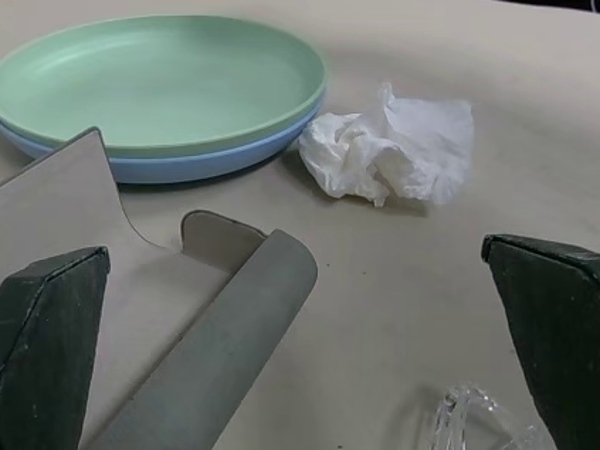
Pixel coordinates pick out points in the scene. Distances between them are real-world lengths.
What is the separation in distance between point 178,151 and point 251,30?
0.553 feet

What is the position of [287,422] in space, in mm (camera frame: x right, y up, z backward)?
(-4, -58, -168)

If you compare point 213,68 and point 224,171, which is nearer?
point 224,171

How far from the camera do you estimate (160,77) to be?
0.345 metres

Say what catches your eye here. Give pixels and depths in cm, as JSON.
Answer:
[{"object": "light blue plate", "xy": [170, 161], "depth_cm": 24.5}]

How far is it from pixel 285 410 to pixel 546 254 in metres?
0.106

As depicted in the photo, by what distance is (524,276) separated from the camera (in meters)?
0.095

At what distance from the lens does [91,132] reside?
0.540 ft

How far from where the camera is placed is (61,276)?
3.09 inches

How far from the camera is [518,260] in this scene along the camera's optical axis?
0.097 m

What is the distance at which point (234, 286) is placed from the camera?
175mm

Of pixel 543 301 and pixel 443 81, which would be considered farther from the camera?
pixel 443 81

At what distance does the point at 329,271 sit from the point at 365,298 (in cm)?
1.8

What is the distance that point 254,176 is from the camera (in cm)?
26.8

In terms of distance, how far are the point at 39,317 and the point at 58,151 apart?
98mm

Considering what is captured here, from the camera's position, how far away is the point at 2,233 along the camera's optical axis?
0.142 m

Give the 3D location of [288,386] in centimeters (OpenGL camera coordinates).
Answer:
(-0.4, -5.0, -17.8)

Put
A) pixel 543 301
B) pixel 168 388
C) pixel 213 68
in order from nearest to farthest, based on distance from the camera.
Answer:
1. pixel 543 301
2. pixel 168 388
3. pixel 213 68
